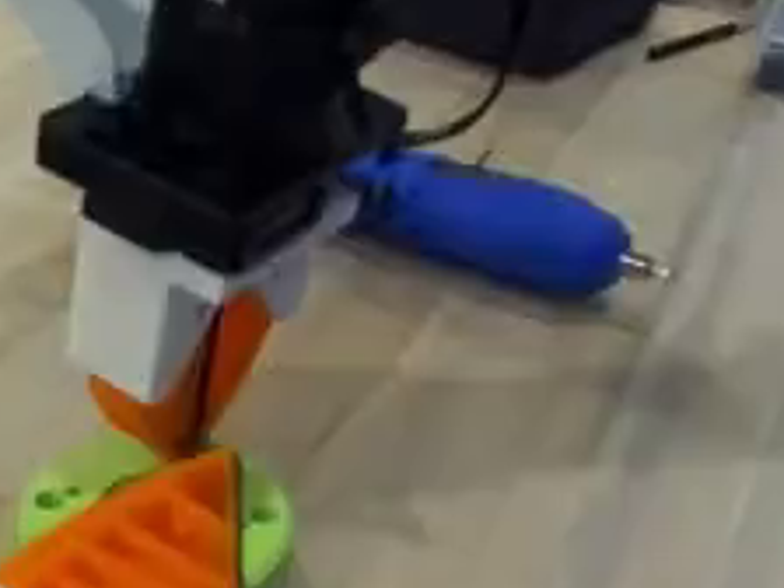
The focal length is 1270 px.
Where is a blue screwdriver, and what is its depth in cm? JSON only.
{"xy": [505, 225], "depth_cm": 55.6}
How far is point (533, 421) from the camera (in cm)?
49.6
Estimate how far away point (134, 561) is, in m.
0.16
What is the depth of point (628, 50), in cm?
84.5
